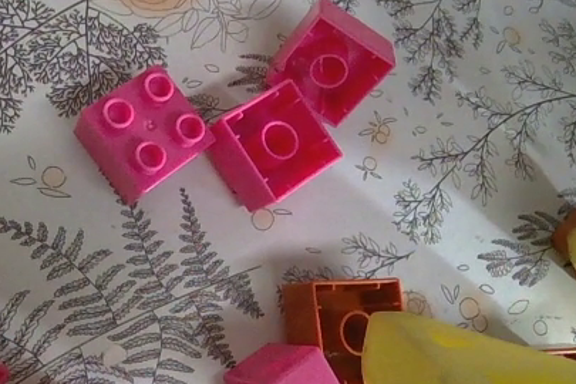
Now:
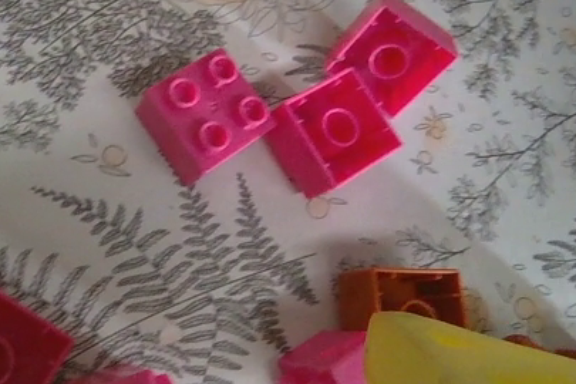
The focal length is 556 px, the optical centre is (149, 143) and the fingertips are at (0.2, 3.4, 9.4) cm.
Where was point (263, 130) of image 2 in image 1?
[202, 146]
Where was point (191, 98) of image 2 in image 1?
[126, 118]
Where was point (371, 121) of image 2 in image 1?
[311, 132]
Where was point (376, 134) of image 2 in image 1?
[316, 145]
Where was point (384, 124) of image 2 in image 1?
[324, 135]
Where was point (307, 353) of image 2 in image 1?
[252, 368]
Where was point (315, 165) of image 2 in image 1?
[255, 179]
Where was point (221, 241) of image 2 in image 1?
[164, 258]
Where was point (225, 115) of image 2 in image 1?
[163, 133]
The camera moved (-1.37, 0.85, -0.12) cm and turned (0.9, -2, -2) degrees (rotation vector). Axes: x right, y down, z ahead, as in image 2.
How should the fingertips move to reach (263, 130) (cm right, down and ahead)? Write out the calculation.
Match in image 1: (202, 146)
Lens distortion: small
Without the rotation = (202, 146) rotated by (-0.9, 2, 2) degrees = (221, 157)
Shift in x = 221 − 263 = -42 px
Pixels from centre = 221 − 149 = 72 px
Depth = (focal length × move right − pixels from centre × move ahead) / shift = (556 × (-1.37) − 72 × (-0.12)) / (-42) = (-761.72 − (-8.64)) / (-42) = -753.08 / (-42) = 17.9 cm
Right of the camera = (x − centre x) × depth / focal length = (263 − 149) × 17.9 / 556 = 3.7 cm
Down from the camera = (y − centre y) × depth / focal length = (130 − 143) × 17.9 / 556 = -0.4 cm
From the fingertips = (right, down, depth) − fingertips = (3.7, -0.4, 17.9) − (0.2, 3.4, 9.4) = (3.5, -3.8, 8.5) cm
Between the fingers? no
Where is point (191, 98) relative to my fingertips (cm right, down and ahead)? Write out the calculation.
Match in image 1: (126, 118)
Lens distortion: small
Without the rotation = (126, 118) rotated by (-0.9, 2, 2) degrees = (146, 126)
Shift in x = 146 − 191 = -45 px
Pixels from centre = 146 − 149 = -3 px
Depth = (focal length × move right − pixels from centre × move ahead) / shift = (556 × (-1.37) − (-3) × (-0.12)) / (-45) = (-761.72 − 0.36) / (-45) = -762.08 / (-45) = 16.9 cm
Right of the camera = (x − centre x) × depth / focal length = (191 − 149) × 16.9 / 556 = 1.3 cm
Down from the camera = (y − centre y) × depth / focal length = (98 − 143) × 16.9 / 556 = -1.4 cm
From the fingertips = (right, down, depth) − fingertips = (1.3, -1.4, 16.9) − (0.2, 3.4, 9.4) = (1.1, -4.8, 7.5) cm
Between the fingers? no
